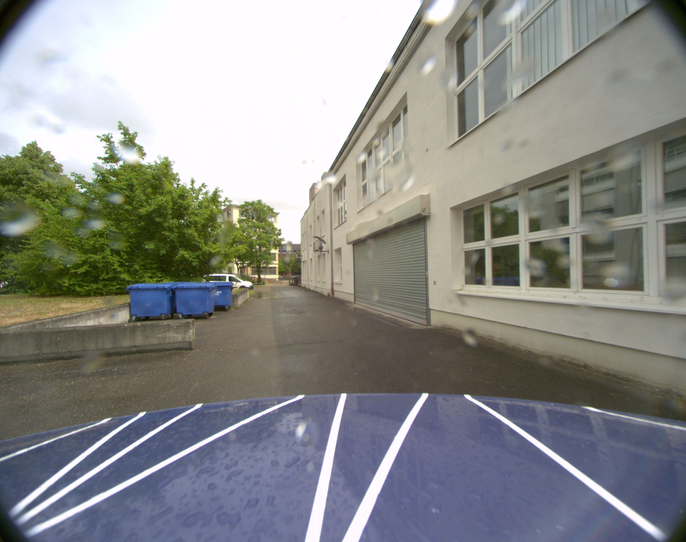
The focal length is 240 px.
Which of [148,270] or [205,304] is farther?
[148,270]

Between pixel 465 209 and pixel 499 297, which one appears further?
pixel 465 209

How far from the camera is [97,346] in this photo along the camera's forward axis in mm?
4161

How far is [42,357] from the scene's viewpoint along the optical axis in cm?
396

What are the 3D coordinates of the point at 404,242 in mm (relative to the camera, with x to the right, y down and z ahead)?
(2002, -1042, 8063)

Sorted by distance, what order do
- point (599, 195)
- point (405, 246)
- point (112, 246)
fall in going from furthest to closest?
1. point (112, 246)
2. point (405, 246)
3. point (599, 195)

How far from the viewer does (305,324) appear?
27.9 ft

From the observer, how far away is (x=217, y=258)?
46.7 ft

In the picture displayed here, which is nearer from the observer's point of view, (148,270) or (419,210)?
(419,210)

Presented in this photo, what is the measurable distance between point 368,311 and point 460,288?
5362 millimetres

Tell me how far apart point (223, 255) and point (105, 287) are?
5705mm

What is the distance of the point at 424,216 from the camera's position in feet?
22.3

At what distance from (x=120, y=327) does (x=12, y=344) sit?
4271 mm

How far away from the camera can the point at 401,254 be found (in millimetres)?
8260

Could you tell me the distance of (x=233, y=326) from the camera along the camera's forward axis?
8.18 m

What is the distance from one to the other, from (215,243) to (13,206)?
19.6m

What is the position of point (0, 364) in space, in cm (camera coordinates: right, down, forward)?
(-545, 144, 381)

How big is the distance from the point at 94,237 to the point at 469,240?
51.0 feet

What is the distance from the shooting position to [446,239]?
6.12 meters

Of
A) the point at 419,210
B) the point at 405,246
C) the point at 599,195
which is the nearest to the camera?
the point at 599,195

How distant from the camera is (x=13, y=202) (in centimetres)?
1910

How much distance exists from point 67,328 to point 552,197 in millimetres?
10763

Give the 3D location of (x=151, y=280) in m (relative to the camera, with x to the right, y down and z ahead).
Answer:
(-9.75, 0.36, 12.19)
